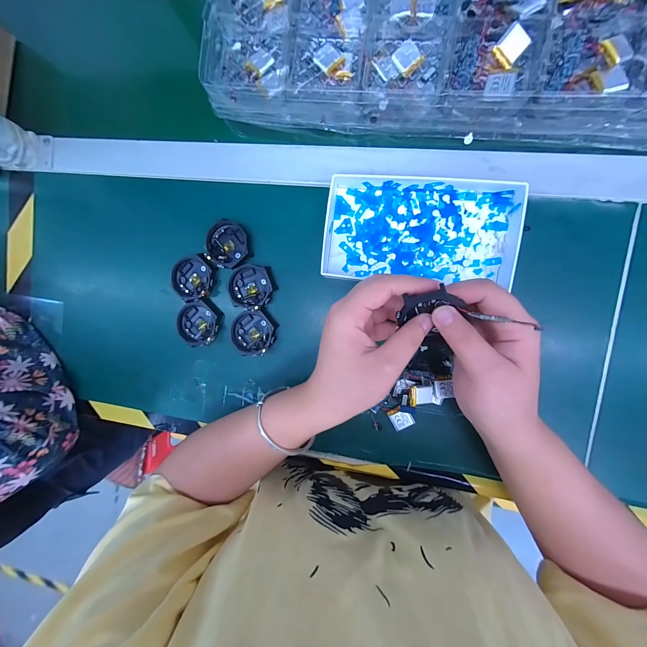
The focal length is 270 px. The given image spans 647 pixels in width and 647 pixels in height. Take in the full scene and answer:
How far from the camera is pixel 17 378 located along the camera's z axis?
0.321m

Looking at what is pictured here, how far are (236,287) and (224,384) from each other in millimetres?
116

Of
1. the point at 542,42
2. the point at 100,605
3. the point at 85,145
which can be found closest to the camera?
the point at 100,605

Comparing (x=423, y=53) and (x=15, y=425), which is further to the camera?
(x=15, y=425)

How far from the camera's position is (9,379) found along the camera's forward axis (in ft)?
1.035

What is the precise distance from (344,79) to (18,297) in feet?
1.592

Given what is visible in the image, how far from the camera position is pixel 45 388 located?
0.331 m

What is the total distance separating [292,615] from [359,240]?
0.295 metres

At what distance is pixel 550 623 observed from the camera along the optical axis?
175 mm

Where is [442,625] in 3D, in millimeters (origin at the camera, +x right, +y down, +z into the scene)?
(73, 185, 166)

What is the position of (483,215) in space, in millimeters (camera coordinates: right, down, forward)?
(153, -103, 260)

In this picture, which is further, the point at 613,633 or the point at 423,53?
the point at 423,53

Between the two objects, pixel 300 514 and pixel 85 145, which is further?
pixel 85 145

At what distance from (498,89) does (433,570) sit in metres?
0.370

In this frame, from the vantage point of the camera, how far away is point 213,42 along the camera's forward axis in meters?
0.251

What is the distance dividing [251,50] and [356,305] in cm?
27.2

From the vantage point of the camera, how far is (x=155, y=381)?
35.8cm

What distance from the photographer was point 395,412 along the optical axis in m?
0.287

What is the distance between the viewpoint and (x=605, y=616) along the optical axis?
0.622 feet

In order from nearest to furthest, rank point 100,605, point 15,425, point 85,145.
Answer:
1. point 100,605
2. point 15,425
3. point 85,145

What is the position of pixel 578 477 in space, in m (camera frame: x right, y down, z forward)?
(0.198, 0.120, 0.212)

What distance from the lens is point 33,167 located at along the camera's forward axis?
34.6cm

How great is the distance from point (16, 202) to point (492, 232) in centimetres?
57.6
